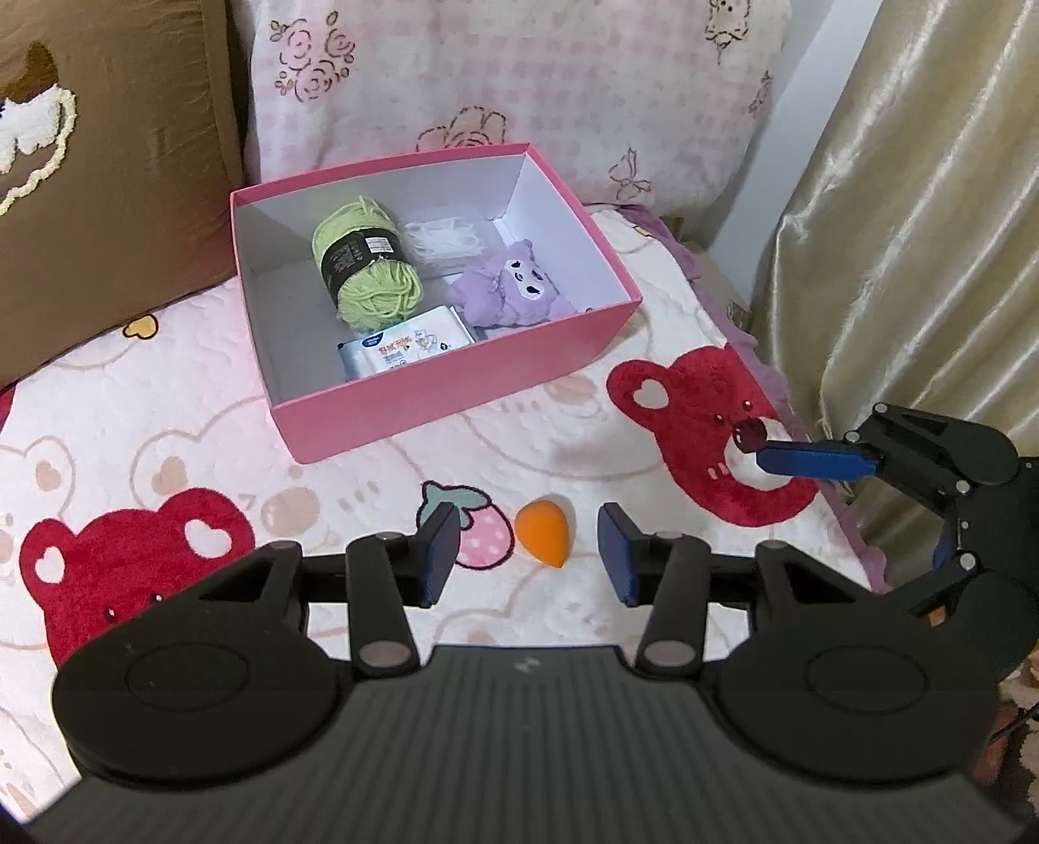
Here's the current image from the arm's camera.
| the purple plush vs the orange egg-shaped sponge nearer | The orange egg-shaped sponge |
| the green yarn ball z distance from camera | 32 cm |
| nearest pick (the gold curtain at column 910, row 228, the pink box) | The pink box |
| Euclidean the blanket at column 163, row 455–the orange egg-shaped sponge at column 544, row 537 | 29 cm |
